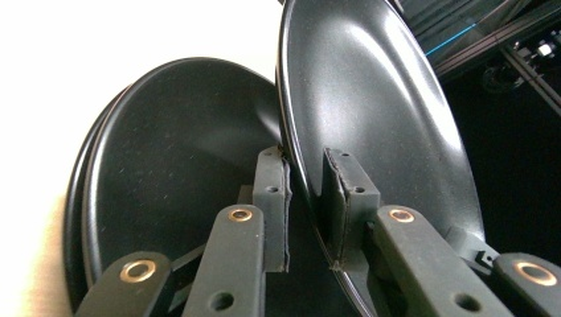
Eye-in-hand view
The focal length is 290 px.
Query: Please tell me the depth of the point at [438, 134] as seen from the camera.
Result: 8.8 inches from the camera.
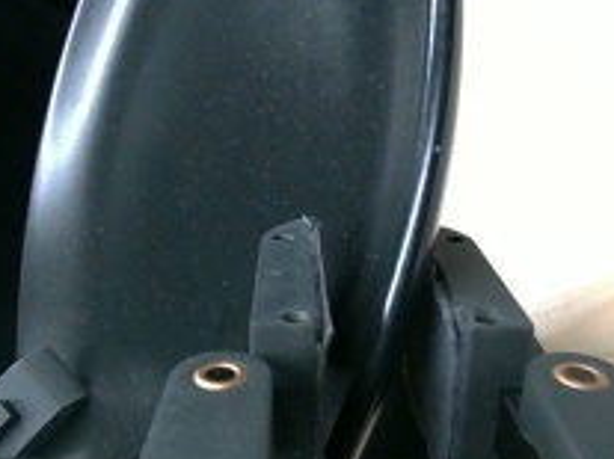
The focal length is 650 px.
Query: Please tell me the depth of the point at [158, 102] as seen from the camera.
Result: 8.7 inches from the camera.
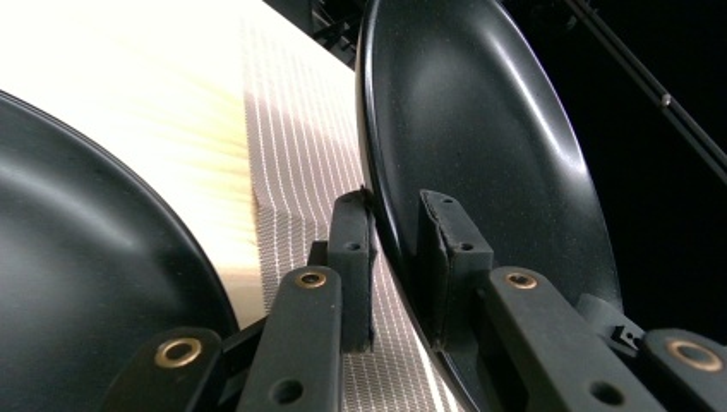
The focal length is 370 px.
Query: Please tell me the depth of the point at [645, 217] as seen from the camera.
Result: 39.7 inches from the camera.
